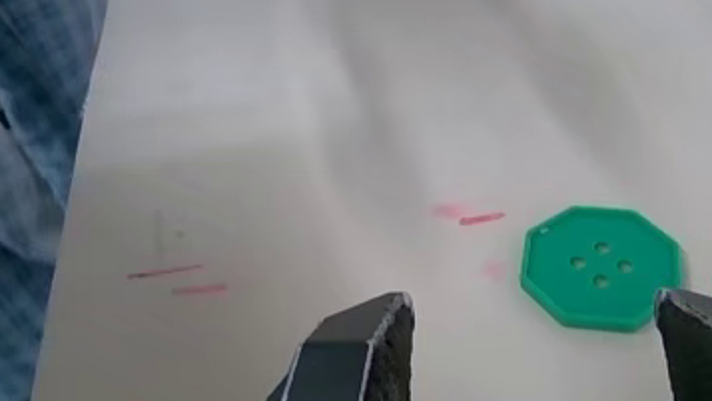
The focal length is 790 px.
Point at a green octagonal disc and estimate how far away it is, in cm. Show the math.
Pixel: (599, 262)
Endpoints: (524, 262), (681, 275)
Span in pixels = √((681 - 524)² + (275 - 262)²) = 158 px
Actual span ≈ 4.5 cm
Distance from the camera = focal length × actual span / span in pixels = 790 × 4.5 / 158 = 22.5 cm
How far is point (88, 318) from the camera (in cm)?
22.7
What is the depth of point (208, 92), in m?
0.30
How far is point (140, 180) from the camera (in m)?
0.27
